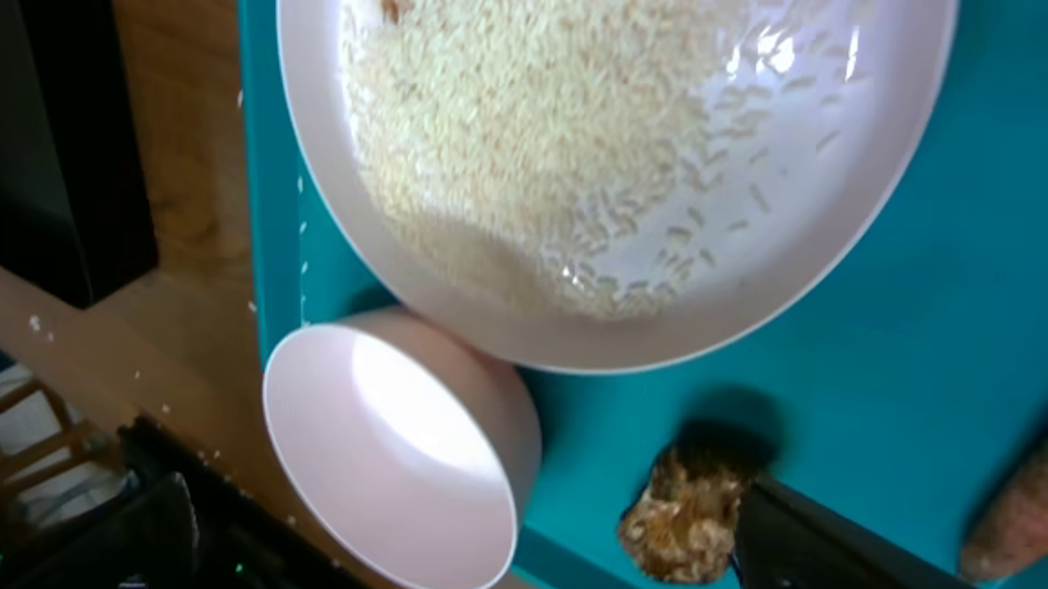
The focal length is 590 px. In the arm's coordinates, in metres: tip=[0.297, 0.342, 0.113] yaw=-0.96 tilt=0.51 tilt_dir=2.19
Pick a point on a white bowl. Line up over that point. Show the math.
White bowl: at (401, 414)
Spot straight below the gripper: (641, 272)
Gap right in the image: about -0.099 m
Gap up in the image: about -0.094 m
Image right, in the arm's axes = (cos(yaw), sin(yaw)) = (cos(-0.96), sin(-0.96)) = (0.574, -0.819)
Image up, in the arm's axes = (-sin(yaw), cos(yaw)) = (0.819, 0.574)
Move = gap right * image right + gap up * image up = -0.099 * (0.574, -0.819) + (-0.094) * (0.819, 0.574) = (-0.134, 0.027) m
New position = tip + move = (0.297, 0.342) + (-0.134, 0.027) = (0.163, 0.369) m
Length of the move = sqrt((-0.134)^2 + 0.027^2) = 0.137 m
Lined up to begin with (within 0.02 m)? 0.137 >= 0.02, so no
